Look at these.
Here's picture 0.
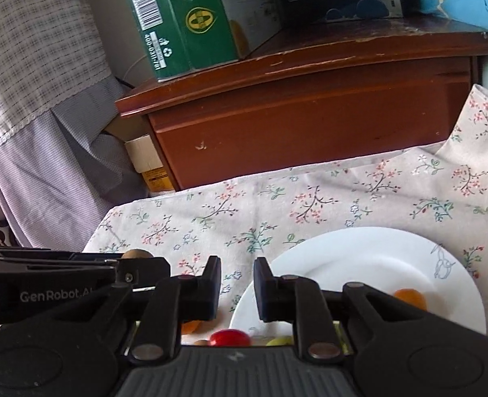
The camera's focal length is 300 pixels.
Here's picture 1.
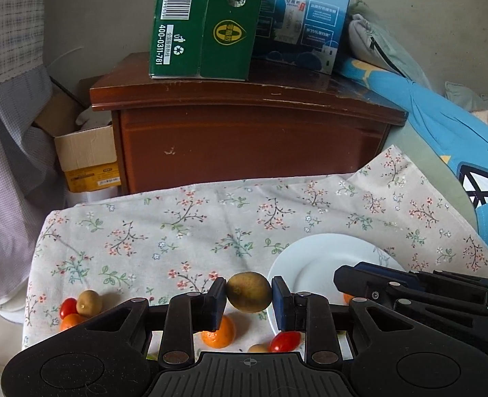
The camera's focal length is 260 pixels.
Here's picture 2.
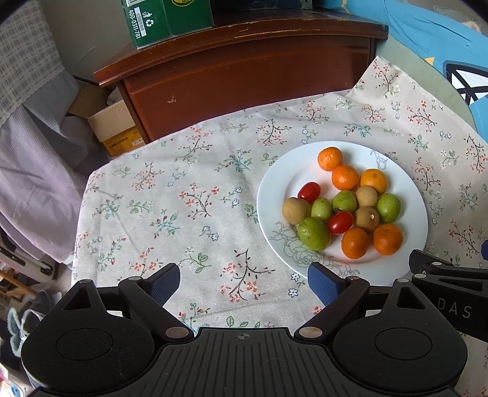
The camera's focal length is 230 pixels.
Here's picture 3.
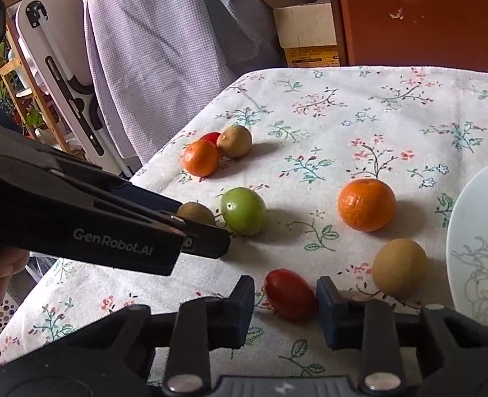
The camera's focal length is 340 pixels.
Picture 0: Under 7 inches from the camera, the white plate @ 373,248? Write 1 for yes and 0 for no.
0
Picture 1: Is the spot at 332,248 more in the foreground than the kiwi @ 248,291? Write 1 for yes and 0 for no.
0
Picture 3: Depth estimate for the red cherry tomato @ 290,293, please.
Approx. 6.1 inches
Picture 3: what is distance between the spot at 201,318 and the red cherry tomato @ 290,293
Approx. 3.1 inches
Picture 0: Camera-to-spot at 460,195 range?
Approx. 10.9 inches
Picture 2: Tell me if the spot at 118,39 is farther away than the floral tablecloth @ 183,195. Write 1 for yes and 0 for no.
1
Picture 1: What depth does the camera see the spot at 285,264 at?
Approx. 11.1 inches
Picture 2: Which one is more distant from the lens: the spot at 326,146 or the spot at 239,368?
The spot at 326,146
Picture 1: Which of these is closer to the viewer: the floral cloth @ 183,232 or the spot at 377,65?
The floral cloth @ 183,232
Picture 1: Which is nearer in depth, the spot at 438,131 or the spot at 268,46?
The spot at 438,131
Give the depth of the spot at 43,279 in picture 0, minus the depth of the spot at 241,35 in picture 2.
-6.2 inches
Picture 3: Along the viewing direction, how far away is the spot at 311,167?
Approx. 9.7 inches
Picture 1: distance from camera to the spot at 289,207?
Approx. 14.2 inches
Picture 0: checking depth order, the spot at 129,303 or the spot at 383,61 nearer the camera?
The spot at 129,303
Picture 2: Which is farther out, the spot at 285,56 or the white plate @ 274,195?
The spot at 285,56
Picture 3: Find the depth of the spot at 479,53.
Approx. 10.1 inches
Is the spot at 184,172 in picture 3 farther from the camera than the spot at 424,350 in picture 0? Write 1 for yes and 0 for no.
1
